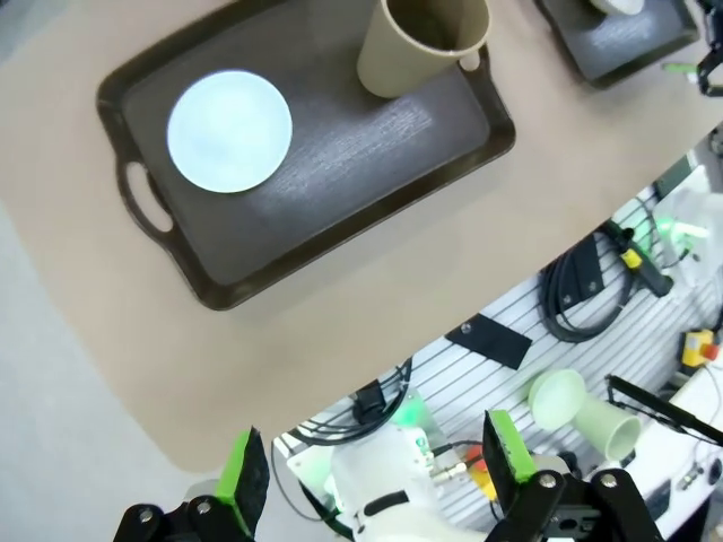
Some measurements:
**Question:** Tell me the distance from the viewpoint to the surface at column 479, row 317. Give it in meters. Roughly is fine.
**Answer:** Somewhere near 0.66 meters.

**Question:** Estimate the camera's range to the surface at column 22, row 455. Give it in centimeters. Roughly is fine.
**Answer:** The depth is 97 centimeters.

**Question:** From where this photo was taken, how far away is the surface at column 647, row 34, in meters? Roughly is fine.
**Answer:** Approximately 0.50 meters.

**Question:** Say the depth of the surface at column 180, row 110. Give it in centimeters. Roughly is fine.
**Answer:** Looks like 36 centimeters.

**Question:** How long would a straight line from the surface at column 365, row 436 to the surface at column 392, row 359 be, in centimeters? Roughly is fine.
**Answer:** Straight line: 17 centimeters.

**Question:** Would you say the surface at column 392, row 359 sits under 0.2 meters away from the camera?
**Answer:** No

